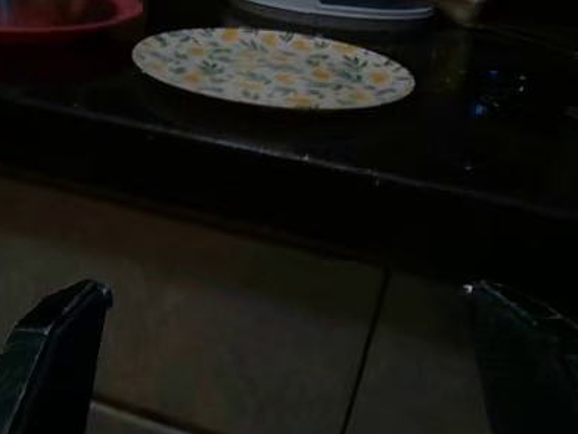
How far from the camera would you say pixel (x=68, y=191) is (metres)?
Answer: About 0.358 metres
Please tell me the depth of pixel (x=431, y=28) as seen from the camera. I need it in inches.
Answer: About 25.1 inches
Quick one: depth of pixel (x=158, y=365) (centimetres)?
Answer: About 40.2 centimetres
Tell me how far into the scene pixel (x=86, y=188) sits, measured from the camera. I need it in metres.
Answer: About 0.348 metres
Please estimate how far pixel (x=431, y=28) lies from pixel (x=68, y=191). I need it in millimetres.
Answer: About 435 millimetres
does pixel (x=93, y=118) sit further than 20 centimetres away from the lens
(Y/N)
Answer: Y
